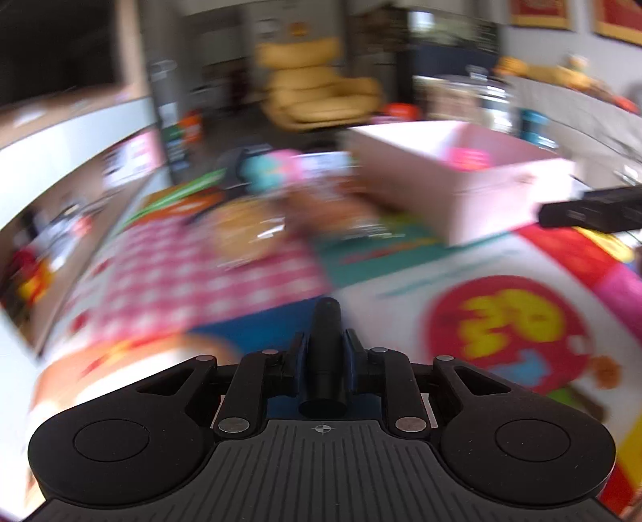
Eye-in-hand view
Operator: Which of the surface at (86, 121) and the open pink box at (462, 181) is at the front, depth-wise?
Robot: open pink box at (462, 181)
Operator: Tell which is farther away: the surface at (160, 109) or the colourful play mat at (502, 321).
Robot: surface at (160, 109)
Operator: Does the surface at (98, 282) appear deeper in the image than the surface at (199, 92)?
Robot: no
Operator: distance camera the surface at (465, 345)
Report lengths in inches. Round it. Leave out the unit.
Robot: 6
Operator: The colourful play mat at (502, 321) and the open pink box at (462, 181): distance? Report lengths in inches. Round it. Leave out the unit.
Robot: 4
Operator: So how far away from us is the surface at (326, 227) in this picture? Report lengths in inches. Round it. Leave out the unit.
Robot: 9
